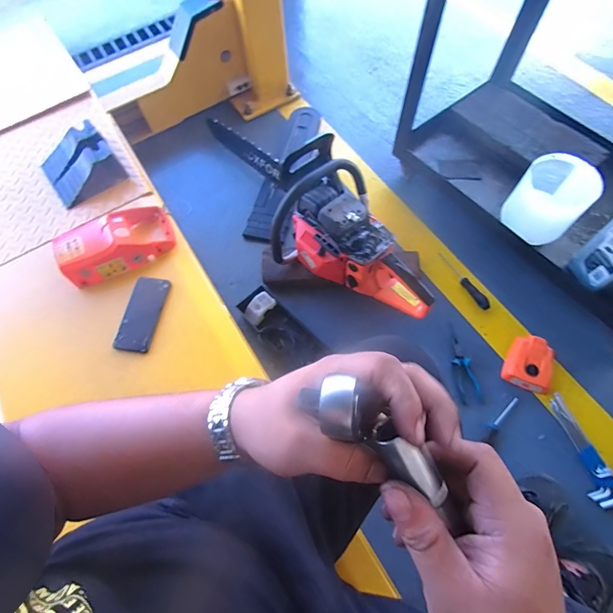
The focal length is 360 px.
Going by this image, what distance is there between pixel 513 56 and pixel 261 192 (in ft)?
2.70

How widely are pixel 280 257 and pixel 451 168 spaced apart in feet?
1.89

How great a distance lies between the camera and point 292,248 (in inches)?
38.92

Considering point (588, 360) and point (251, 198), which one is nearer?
point (588, 360)

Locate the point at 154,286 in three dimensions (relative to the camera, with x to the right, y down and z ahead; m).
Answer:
(-0.328, -0.043, 0.783)

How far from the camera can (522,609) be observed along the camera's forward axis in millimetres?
171

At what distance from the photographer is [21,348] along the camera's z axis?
34.62 inches

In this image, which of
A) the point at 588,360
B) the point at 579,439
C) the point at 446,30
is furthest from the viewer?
the point at 446,30

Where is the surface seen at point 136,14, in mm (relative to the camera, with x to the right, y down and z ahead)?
(-761, -1304, 1614)

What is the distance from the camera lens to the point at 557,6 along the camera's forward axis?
1.32 meters

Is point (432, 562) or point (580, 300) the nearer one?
point (432, 562)

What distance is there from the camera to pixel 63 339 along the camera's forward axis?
33.75 inches

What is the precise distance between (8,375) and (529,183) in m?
1.31

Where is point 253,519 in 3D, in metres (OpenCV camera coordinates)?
(-0.062, 0.250, 0.425)

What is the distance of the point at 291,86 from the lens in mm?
1251

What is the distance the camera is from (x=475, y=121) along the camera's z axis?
1.08 metres

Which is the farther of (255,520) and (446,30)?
(446,30)

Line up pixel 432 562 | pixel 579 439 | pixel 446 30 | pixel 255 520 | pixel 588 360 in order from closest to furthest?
1. pixel 432 562
2. pixel 255 520
3. pixel 579 439
4. pixel 588 360
5. pixel 446 30

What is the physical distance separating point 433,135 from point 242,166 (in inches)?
23.32

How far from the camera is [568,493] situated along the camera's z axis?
0.77 metres

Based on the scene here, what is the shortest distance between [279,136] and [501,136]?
66.9 cm

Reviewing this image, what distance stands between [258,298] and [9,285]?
1.999 ft

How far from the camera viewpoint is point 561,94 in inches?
47.52
